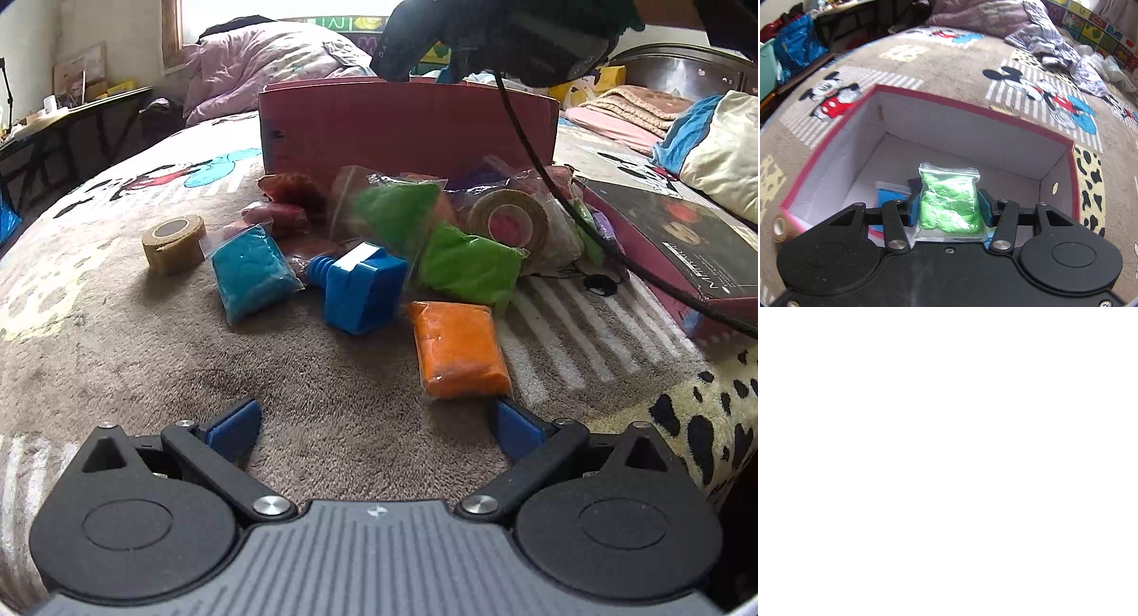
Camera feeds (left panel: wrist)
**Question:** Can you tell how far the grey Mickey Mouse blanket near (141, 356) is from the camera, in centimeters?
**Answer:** 15.4 cm.

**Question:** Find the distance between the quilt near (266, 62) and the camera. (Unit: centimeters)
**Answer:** 96.5 cm.

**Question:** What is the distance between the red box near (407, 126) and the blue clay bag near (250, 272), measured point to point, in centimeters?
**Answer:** 16.8 cm.

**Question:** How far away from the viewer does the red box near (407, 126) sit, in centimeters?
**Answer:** 24.7 cm.

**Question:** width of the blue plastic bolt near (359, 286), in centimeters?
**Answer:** 4.3 cm.

